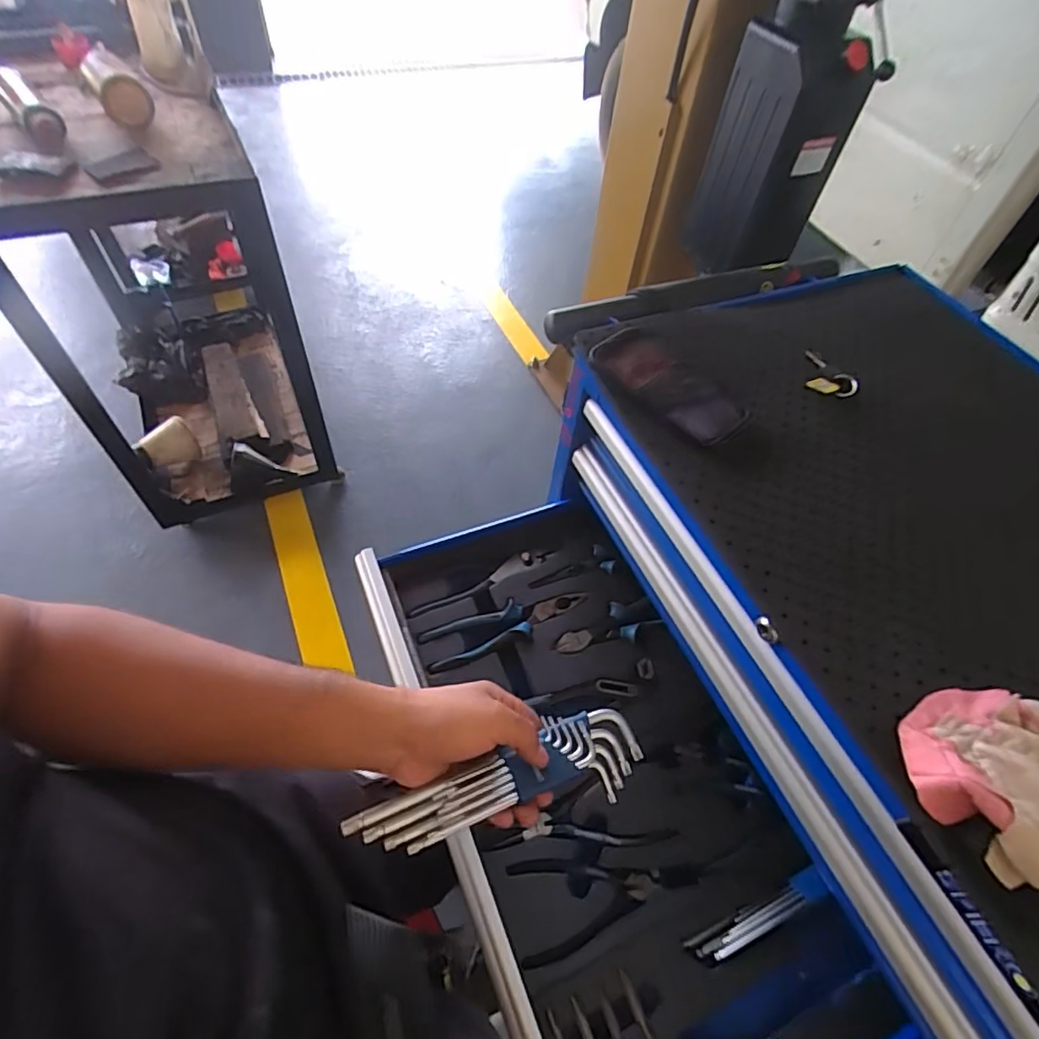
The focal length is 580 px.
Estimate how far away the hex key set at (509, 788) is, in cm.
43.3
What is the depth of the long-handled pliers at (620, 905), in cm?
52.0
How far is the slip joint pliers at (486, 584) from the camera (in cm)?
68.7
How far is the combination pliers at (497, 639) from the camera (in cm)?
65.8
